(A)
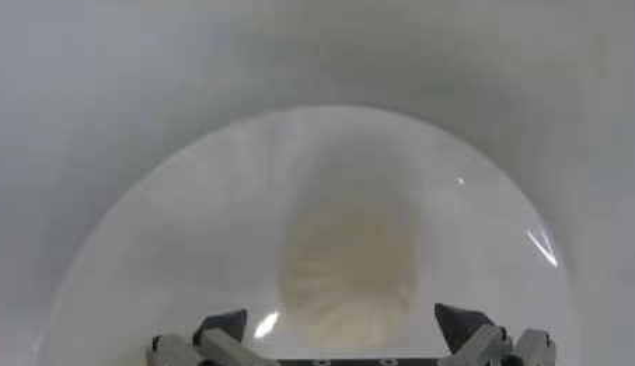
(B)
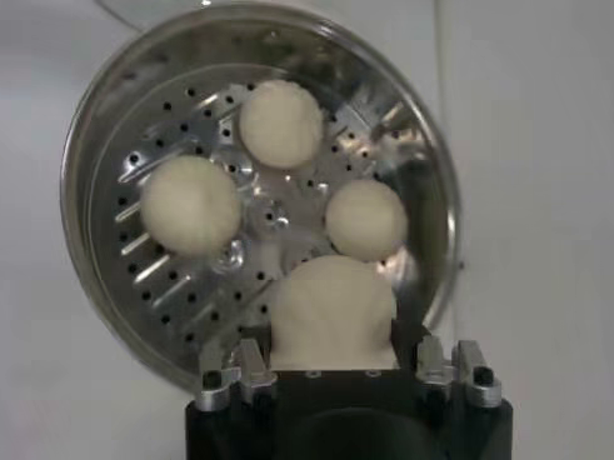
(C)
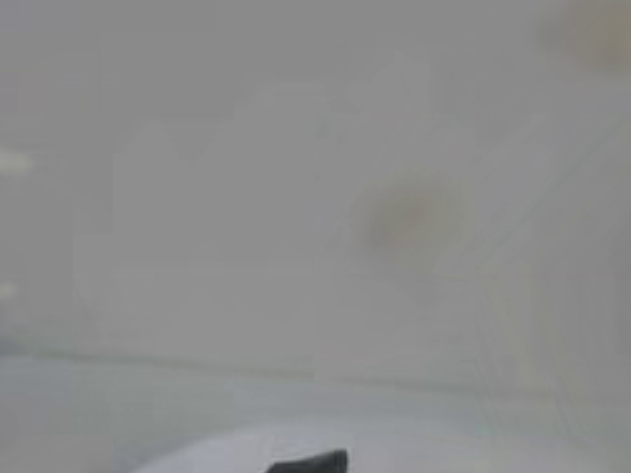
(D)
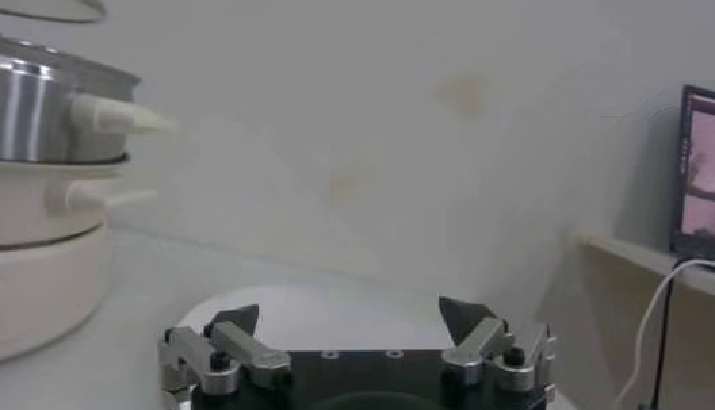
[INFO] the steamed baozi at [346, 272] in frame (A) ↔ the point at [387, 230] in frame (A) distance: 0.03 m
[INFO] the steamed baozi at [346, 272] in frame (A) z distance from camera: 0.27 m
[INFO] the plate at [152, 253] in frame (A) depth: 0.23 m
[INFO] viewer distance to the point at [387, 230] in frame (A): 0.27 m
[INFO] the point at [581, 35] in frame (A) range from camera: 0.32 m
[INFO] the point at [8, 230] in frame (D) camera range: 0.28 m
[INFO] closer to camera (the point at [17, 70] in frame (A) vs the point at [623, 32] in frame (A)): The point at [17, 70] in frame (A)
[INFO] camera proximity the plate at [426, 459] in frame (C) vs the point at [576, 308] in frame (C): The plate at [426, 459] in frame (C)
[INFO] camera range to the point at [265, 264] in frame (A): 0.26 m
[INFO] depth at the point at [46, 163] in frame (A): 0.24 m
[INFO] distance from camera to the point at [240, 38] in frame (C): 0.70 m
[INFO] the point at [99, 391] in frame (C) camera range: 0.67 m
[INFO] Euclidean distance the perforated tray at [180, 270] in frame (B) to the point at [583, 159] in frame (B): 0.65 m
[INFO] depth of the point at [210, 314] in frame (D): 0.41 m
